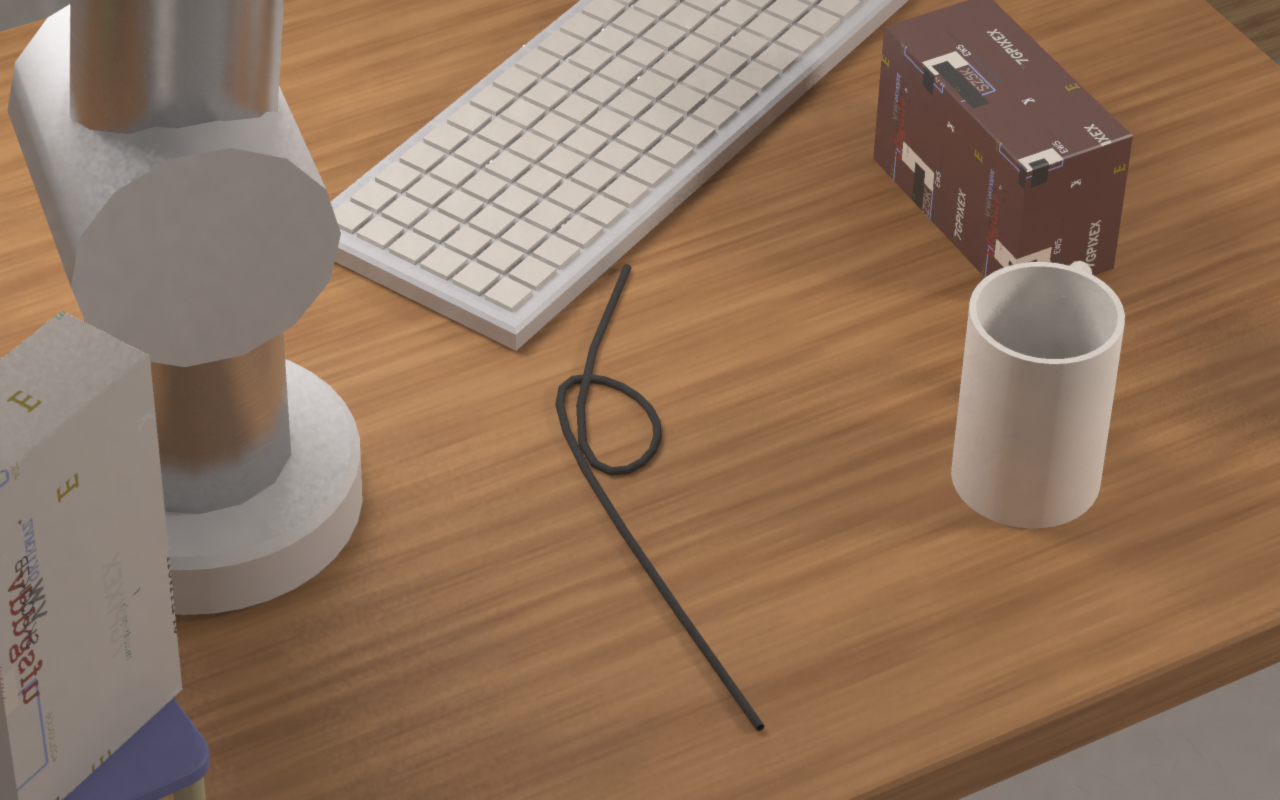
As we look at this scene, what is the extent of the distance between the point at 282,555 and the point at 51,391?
11.88 inches

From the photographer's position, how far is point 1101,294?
1.544m

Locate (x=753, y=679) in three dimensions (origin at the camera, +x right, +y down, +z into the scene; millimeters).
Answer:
(48, 118, 1499)

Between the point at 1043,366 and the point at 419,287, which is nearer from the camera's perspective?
the point at 1043,366

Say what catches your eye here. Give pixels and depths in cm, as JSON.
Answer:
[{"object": "box", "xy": [999, 141], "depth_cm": 164.1}]

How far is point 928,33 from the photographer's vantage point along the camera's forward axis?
5.582ft

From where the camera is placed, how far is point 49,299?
1.671 metres

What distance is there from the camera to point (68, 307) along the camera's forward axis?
1667 millimetres

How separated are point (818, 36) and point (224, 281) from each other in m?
0.491

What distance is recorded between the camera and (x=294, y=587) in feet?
5.010

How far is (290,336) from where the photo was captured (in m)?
1.655

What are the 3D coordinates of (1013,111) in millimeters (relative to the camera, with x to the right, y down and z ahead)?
(175, -135, 1657)

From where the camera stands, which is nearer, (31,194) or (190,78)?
(190,78)

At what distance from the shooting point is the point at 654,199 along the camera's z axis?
5.619 ft

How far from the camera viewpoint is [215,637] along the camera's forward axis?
59.48 inches

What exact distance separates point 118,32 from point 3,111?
17.27 inches

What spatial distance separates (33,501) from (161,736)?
0.511ft

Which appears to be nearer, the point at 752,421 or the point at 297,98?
the point at 752,421
